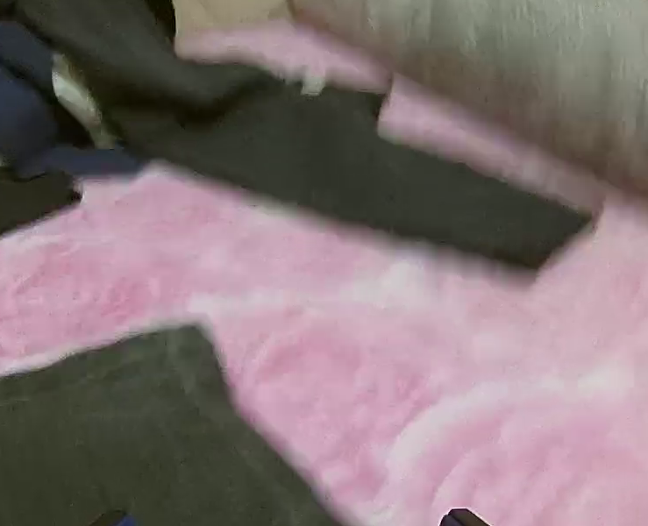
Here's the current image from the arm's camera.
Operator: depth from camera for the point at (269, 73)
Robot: Looks like 0.520 m.
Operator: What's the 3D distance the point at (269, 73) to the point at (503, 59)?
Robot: My estimate is 0.185 m.
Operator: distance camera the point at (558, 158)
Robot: 0.418 m from the camera.
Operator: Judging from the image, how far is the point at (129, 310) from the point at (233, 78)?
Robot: approx 0.275 m
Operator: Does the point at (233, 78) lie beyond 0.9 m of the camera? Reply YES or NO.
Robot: NO
